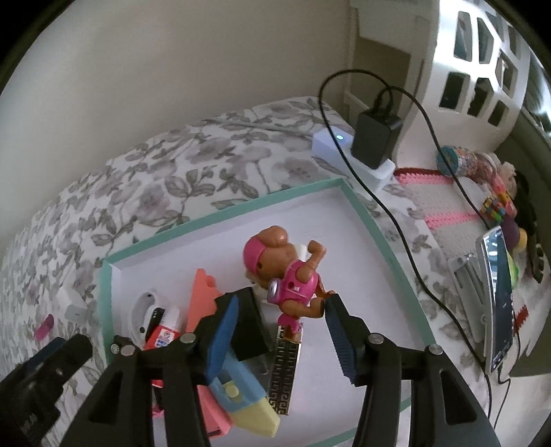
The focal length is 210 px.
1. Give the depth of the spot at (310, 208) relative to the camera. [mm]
approximately 231 millimeters
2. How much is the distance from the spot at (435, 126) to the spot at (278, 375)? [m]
approximately 0.368 meters
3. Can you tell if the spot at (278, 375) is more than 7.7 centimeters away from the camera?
yes
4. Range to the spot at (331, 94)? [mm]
approximately 415 millimeters
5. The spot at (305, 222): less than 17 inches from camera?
yes
